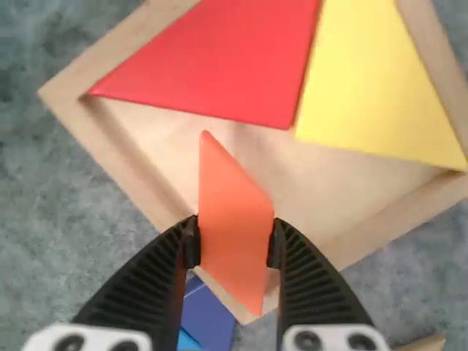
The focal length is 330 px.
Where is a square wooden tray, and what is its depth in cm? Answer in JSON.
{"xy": [353, 201], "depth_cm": 13.7}
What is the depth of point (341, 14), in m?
0.104
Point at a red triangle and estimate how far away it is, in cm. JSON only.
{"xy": [229, 61], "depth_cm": 11.2}
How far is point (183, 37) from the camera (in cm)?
10.9
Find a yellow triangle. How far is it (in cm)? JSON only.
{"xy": [371, 102], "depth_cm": 11.4}
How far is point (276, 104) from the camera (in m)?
0.117
